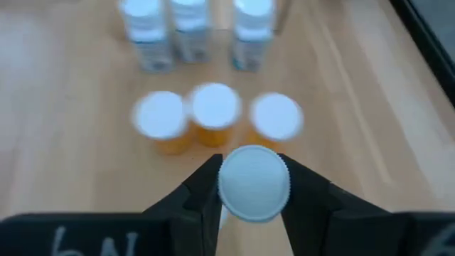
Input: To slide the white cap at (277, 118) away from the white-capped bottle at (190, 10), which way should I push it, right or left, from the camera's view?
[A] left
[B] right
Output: B
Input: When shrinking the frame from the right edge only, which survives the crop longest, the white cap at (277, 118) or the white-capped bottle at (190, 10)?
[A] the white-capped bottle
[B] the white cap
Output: A
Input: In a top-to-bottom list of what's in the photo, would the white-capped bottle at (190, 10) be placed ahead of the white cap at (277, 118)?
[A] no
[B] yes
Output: B
